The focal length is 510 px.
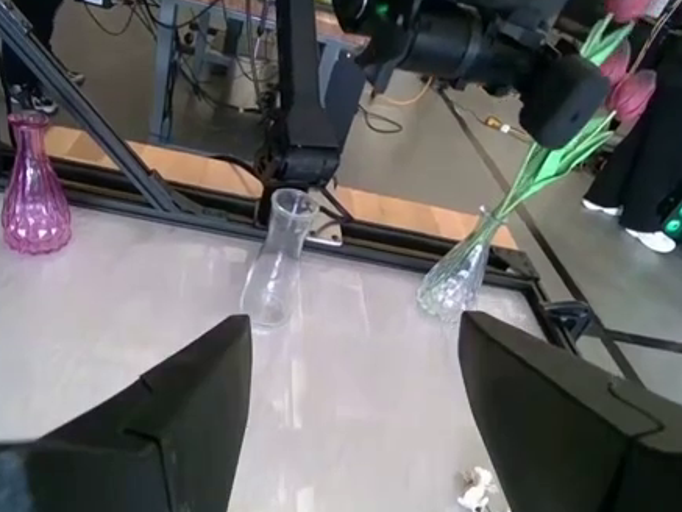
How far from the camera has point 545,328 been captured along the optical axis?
67.7 centimetres

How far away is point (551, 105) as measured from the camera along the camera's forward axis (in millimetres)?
397

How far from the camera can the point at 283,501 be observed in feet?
1.31

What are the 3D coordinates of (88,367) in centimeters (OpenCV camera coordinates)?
(-22.7, 10.0, 43.8)

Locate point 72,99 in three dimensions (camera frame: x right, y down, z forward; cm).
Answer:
(-28.8, -16.8, 51.9)

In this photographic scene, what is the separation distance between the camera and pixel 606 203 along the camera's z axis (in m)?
3.08

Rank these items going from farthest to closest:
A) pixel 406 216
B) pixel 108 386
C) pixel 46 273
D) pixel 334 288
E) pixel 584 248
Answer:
1. pixel 584 248
2. pixel 406 216
3. pixel 334 288
4. pixel 46 273
5. pixel 108 386

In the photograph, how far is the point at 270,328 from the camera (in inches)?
21.34

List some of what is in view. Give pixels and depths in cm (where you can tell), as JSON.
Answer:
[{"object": "narrow clear vase", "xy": [458, 281]}, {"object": "pink vase", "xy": [33, 195], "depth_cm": 49.0}, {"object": "taller clear carafe", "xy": [277, 266]}]

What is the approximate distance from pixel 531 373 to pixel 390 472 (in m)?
0.41

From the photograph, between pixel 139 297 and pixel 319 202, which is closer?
pixel 139 297

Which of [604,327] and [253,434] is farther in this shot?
[604,327]

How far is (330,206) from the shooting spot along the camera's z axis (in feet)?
2.35

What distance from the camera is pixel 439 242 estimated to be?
740 millimetres

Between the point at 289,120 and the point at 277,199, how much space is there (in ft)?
0.42

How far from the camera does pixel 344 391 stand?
50.6 centimetres

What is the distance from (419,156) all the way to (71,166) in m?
2.53

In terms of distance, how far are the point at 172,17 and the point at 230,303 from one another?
4.796ft
